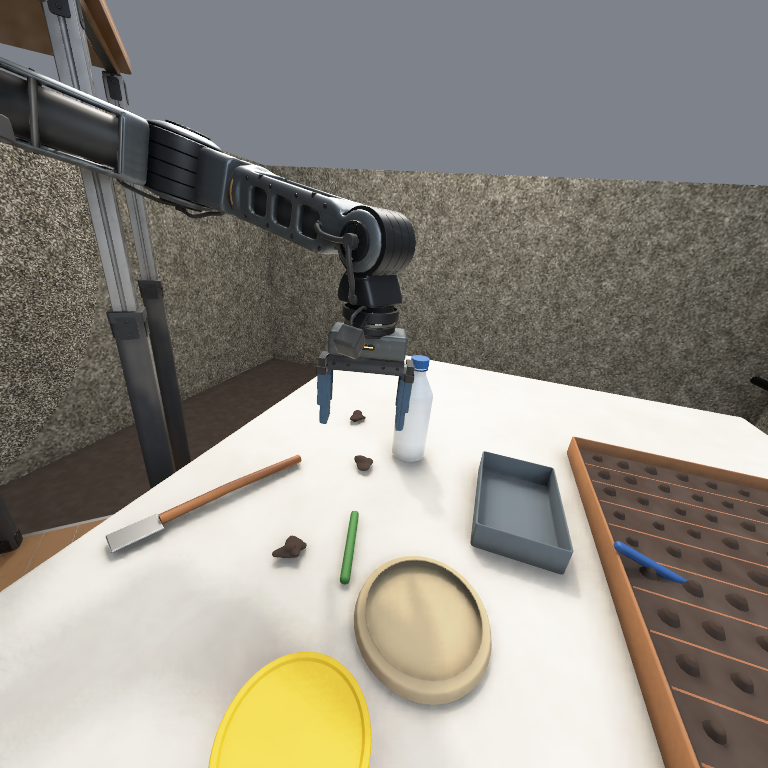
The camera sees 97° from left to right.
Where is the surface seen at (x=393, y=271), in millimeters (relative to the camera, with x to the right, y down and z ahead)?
(11, -129, 387)

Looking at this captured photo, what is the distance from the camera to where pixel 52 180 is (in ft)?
4.779

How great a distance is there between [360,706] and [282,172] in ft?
10.243

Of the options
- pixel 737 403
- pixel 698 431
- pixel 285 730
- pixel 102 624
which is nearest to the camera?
pixel 285 730

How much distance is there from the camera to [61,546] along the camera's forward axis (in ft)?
3.625

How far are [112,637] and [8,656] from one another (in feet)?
0.286

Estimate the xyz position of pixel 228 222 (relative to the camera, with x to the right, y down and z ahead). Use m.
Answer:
(-1.117, -1.160, 2.418)

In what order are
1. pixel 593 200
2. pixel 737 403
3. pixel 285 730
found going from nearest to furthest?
pixel 285 730 → pixel 593 200 → pixel 737 403

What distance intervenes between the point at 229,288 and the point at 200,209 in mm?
2268

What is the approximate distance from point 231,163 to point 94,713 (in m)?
0.612

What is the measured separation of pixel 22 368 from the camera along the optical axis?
148.8cm

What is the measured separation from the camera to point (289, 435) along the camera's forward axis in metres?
0.728

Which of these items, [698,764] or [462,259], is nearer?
[698,764]

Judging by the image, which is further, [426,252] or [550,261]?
[426,252]

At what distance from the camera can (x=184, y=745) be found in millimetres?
285

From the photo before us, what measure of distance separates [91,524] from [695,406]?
3378 mm

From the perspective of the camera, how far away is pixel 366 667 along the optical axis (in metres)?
0.348

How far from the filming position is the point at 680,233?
201.3 cm

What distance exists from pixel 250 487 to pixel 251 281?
2.570 m

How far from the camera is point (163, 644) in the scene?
0.352 m

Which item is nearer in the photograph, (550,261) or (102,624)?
(102,624)

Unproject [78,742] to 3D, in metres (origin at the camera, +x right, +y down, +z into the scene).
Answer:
(-0.256, 0.300, 0.282)

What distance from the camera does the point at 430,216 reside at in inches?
94.64
